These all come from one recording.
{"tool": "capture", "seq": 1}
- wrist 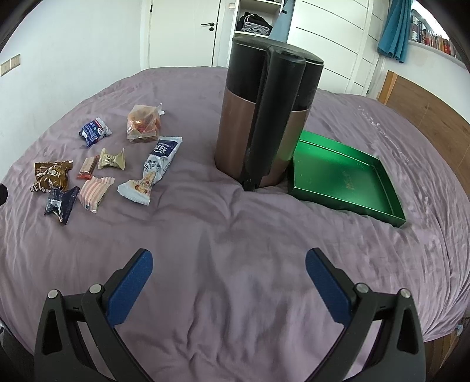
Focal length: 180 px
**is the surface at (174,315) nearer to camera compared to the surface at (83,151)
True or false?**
true

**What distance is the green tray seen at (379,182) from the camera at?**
36 centimeters

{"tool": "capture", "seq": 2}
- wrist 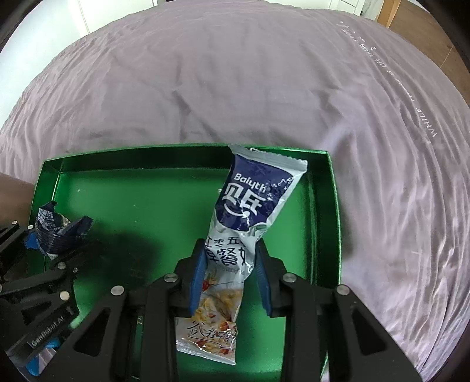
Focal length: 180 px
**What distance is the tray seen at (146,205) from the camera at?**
14 centimeters

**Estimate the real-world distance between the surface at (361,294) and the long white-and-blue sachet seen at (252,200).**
12 centimeters

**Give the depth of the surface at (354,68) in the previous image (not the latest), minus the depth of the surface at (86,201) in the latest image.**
92 centimeters

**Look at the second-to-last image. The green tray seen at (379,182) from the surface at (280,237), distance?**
38 centimeters

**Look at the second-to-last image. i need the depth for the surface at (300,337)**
13 centimeters

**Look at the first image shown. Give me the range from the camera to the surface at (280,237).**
22 centimeters

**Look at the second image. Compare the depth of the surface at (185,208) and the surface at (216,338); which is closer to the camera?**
the surface at (216,338)

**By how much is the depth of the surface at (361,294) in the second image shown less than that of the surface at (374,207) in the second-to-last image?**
20 centimeters

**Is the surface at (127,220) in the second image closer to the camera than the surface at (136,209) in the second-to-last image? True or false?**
true

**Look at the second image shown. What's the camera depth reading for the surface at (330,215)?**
11 centimeters

